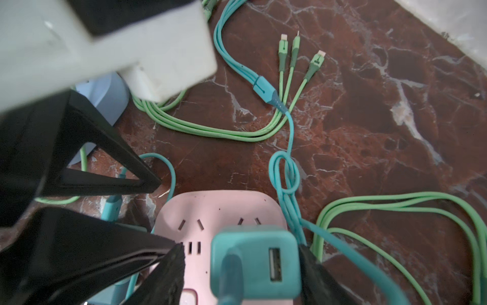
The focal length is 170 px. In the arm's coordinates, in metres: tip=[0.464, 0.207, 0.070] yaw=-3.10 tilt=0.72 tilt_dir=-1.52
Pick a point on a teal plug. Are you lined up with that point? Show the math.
Teal plug: at (255, 261)
Where the gripper would land if lowered straight down: (235, 251)
Offset right in the image ≈ 0.009 m
Offset up in the image ≈ 0.001 m
Image right, in the arm's axes = (cos(yaw), sin(yaw)) = (cos(-3.10), sin(-3.10)) = (-0.999, -0.042)
Image up, in the arm's axes = (-sin(yaw), cos(yaw)) = (0.042, -0.999)
Move = offset right · image right + offset up · image up = 0.009 · (-0.999, -0.042) + 0.001 · (0.042, -0.999) = (-0.009, -0.001) m
Goal = tip + move = (0.464, 0.207) + (-0.009, -0.001) = (0.455, 0.206) m
Distance to move = √((-0.009)² + (-0.001)²) = 0.009 m
Lined up (within 0.02 m)? 0.009 < 0.02, so yes
